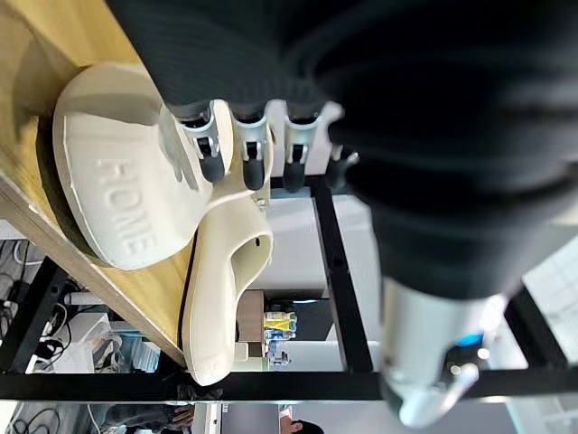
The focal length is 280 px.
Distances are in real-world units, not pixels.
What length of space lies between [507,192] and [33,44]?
14.3 centimetres

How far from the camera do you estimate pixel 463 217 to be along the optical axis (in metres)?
0.043

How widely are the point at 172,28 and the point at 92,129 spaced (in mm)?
64

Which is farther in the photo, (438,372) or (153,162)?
(153,162)

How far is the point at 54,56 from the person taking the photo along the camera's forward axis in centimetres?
10.2

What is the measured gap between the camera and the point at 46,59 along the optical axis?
0.321 feet

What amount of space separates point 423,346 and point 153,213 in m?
0.102

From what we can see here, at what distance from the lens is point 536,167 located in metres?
0.041

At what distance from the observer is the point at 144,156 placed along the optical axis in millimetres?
101

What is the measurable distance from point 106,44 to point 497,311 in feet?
0.595

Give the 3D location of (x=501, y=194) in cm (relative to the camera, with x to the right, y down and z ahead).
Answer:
(3.0, -0.6, 4.2)

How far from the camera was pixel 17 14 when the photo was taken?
0.087 meters

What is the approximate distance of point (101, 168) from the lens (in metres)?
0.096

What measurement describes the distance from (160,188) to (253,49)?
75 millimetres

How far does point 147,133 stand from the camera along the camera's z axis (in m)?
0.101

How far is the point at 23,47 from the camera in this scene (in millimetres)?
90

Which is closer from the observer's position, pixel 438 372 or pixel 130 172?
pixel 438 372

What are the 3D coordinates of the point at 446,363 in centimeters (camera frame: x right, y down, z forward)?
(3.7, 3.2, 7.0)

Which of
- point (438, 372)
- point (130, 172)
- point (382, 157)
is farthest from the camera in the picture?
point (130, 172)

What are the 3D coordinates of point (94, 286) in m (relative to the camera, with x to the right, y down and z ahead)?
(-0.104, 0.027, 0.146)

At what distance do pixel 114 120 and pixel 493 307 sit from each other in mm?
123

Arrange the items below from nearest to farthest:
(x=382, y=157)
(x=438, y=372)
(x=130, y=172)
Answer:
1. (x=382, y=157)
2. (x=438, y=372)
3. (x=130, y=172)

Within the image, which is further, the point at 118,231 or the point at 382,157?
the point at 118,231
